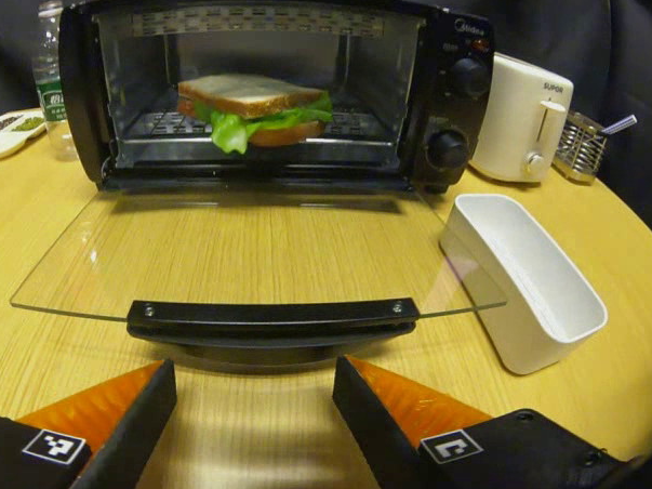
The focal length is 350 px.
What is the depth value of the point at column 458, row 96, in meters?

0.234 meters.

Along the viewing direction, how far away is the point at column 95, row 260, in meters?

Maybe 0.206 meters.

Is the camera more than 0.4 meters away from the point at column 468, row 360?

no

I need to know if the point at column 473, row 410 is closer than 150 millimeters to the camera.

yes

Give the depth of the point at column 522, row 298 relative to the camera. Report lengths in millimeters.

Close to 167 millimeters.

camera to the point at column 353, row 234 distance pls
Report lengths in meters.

The point at column 353, row 234 sits about 0.266 meters away.

